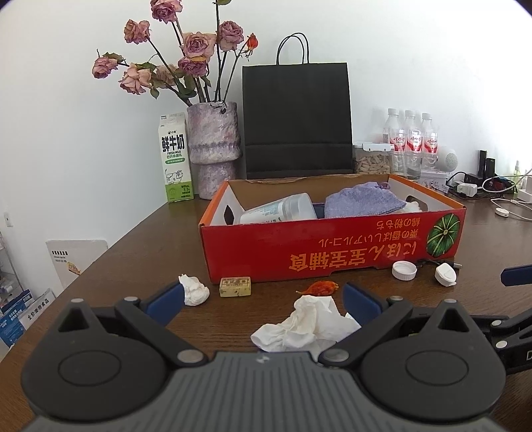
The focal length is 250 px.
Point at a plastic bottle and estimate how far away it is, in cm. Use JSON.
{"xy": [294, 207], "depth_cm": 26.6}
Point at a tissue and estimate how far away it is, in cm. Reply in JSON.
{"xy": [316, 324], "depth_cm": 17.3}
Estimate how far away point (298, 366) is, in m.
0.06
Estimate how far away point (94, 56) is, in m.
0.56
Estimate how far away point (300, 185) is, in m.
0.46
